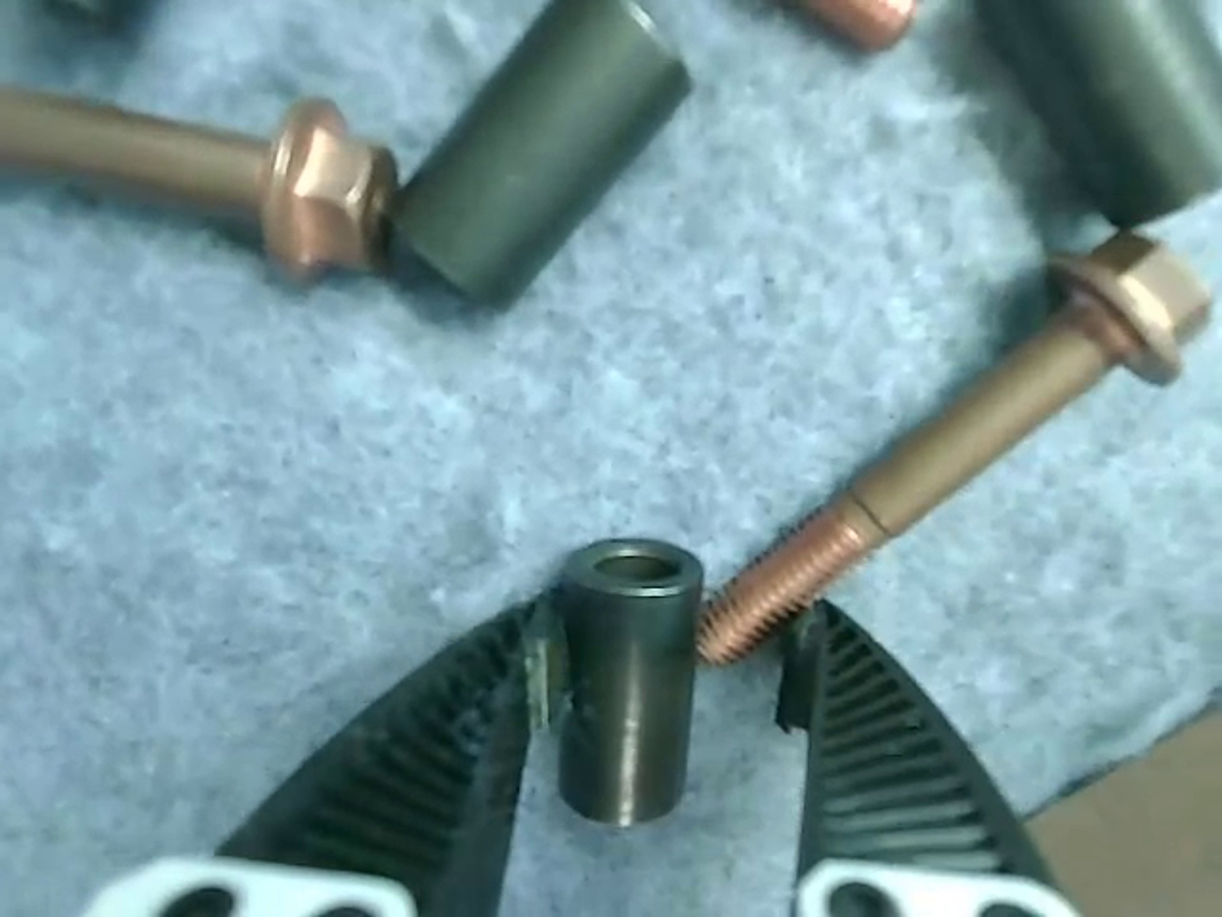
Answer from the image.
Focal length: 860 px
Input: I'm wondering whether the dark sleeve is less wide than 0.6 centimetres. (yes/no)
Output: no
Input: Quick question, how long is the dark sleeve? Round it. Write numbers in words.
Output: four centimetres
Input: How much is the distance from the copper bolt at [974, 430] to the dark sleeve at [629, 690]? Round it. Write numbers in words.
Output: five centimetres
